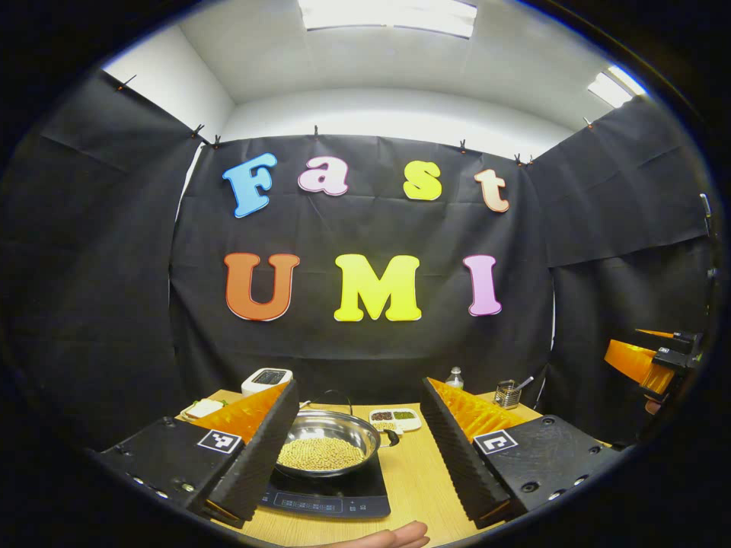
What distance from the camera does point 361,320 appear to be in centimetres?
93.2

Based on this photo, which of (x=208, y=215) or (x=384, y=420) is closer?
(x=384, y=420)

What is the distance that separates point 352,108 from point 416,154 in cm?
69.5

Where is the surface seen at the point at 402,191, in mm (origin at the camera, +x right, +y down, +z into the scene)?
(170, -433, 1054)

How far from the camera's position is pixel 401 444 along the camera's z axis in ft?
1.57

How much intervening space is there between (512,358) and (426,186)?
970 millimetres

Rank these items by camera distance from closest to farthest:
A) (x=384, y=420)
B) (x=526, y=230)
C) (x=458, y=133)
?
(x=384, y=420)
(x=526, y=230)
(x=458, y=133)

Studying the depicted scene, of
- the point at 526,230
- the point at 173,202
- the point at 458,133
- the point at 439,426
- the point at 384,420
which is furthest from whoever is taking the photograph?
the point at 458,133

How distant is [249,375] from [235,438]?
95.5 cm

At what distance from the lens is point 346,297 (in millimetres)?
949

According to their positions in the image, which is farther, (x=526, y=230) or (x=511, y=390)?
(x=526, y=230)

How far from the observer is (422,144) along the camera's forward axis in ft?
3.69

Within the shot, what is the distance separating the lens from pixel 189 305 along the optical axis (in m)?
0.82

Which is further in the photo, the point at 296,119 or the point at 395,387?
the point at 296,119

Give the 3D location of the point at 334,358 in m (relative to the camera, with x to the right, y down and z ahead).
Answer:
(-0.120, 0.375, 0.890)

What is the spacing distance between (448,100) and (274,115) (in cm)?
133.3

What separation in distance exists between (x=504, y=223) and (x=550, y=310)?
527 millimetres

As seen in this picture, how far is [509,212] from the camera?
40.15 inches

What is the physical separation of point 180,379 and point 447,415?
1117 millimetres

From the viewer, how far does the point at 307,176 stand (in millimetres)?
1025

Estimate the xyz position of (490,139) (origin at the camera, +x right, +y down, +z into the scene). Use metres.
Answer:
(0.813, -0.999, 1.201)

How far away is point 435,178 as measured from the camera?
1072 millimetres

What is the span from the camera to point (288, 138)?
3.530 feet
